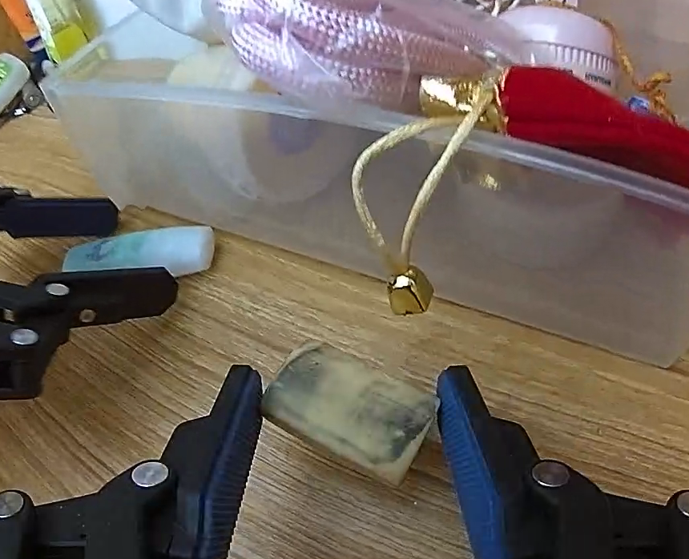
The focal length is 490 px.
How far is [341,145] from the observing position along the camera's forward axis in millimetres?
121

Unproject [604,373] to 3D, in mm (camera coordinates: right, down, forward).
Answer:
(81, 30, 138)

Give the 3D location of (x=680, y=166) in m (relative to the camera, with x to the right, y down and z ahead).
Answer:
(0.065, -0.021, 0.078)

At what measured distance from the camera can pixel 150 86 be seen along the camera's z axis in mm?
142

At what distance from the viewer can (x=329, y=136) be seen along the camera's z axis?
12.0 cm

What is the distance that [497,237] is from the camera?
124 millimetres

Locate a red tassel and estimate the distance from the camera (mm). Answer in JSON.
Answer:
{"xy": [642, 138], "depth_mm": 78}

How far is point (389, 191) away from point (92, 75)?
143 millimetres

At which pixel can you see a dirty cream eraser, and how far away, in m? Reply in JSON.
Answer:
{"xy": [350, 413], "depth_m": 0.112}

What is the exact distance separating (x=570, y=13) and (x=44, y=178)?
29.2 cm

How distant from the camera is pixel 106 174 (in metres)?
0.202

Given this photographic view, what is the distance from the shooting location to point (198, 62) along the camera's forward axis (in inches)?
6.94

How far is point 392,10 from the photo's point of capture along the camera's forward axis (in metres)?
0.109

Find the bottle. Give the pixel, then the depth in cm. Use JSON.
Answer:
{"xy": [142, 251], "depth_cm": 18.2}

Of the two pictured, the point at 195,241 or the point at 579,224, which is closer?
the point at 579,224

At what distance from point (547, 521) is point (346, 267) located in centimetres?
12.0

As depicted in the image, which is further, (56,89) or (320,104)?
(56,89)

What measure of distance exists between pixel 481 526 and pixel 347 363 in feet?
0.181

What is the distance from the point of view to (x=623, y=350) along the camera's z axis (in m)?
0.137
